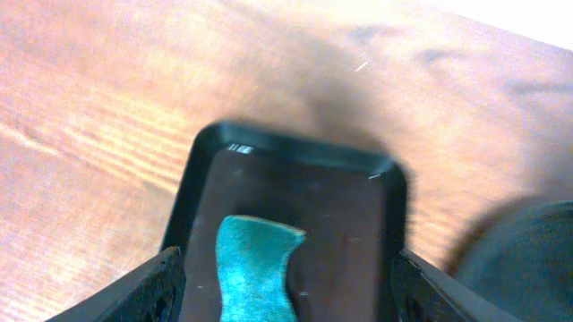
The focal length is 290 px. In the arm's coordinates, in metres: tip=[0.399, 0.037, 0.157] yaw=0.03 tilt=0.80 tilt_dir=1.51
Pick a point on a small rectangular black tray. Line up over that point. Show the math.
Small rectangular black tray: pixel (319, 187)
Going straight down, the gripper lands at: (270, 264)
Error right in the image ~ 0.045 m
Error up in the image ~ 0.071 m
Image right, in the arm's axes = (cos(yaw), sin(yaw)) = (cos(0.03), sin(0.03)) = (1.000, 0.030)
Image up, in the arm's axes = (-sin(yaw), cos(yaw)) = (-0.030, 1.000)
Move = error right * image right + error up * image up = 0.045 * (1.000, 0.030) + 0.071 * (-0.030, 1.000) = (0.043, 0.072) m
Goal = tip + move = (0.399, 0.037) + (0.043, 0.072) = (0.442, 0.109) m
Length of the move = sqrt(0.043**2 + 0.072**2) = 0.084 m
Lined up before the move (within 0.02 m)? 0.084 >= 0.02, so no
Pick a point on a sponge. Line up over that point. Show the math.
Sponge: pixel (257, 241)
Going straight down, the gripper lands at: (270, 264)
Error right in the image ~ -0.010 m
Error up in the image ~ 0.017 m
Image right, in the arm's axes = (cos(yaw), sin(yaw)) = (cos(0.03), sin(0.03)) = (1.000, 0.030)
Image up, in the arm's axes = (-sin(yaw), cos(yaw)) = (-0.030, 1.000)
Move = error right * image right + error up * image up = -0.010 * (1.000, 0.030) + 0.017 * (-0.030, 1.000) = (-0.011, 0.017) m
Goal = tip + move = (0.399, 0.037) + (-0.011, 0.017) = (0.388, 0.054) m
Length of the move = sqrt((-0.011)**2 + 0.017**2) = 0.02025 m
Lined up before the move (within 0.02 m)? 0.02025 >= 0.02, so no
